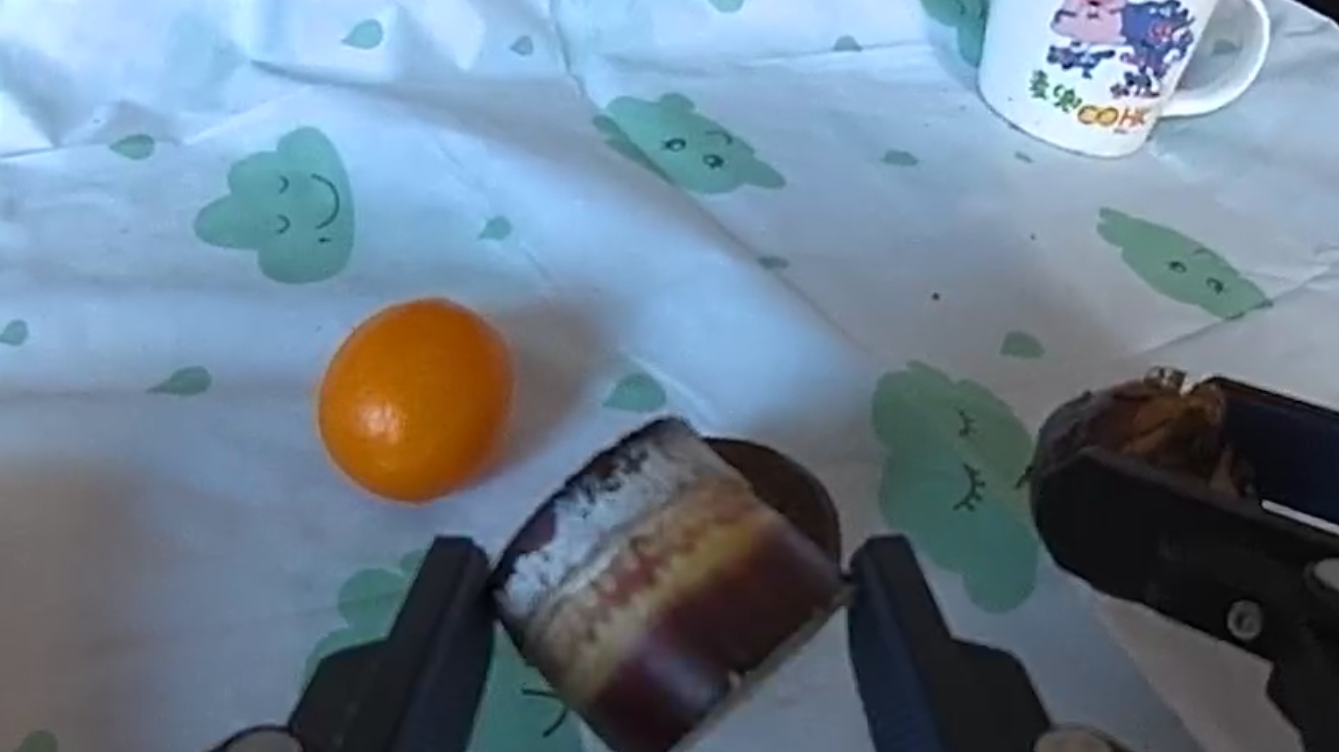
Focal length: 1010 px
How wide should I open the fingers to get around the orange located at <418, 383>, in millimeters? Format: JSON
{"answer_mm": 35}
